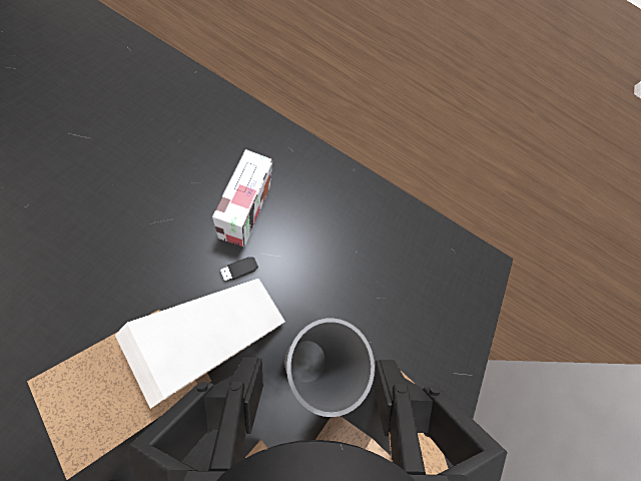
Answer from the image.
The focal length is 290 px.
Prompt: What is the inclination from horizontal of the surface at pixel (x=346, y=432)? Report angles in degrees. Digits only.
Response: 90

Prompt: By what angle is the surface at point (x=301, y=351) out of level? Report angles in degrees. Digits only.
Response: 0

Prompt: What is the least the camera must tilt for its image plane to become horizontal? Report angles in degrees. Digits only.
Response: 25

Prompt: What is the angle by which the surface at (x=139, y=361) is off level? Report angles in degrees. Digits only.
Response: 46

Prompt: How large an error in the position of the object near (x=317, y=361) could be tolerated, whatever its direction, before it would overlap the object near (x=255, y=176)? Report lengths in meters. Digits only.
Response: 0.120

